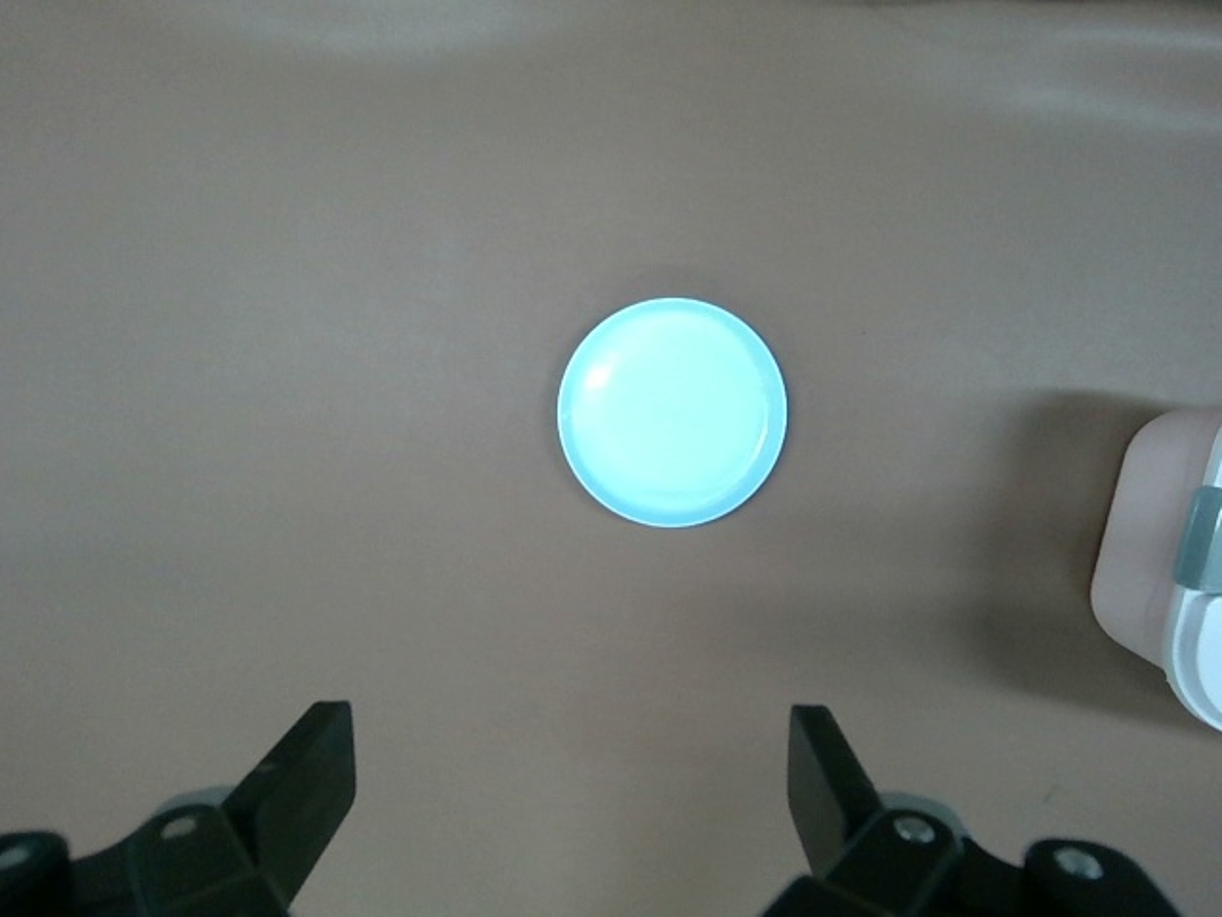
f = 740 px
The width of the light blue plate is 7.3 in.
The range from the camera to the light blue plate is 24.1 in.
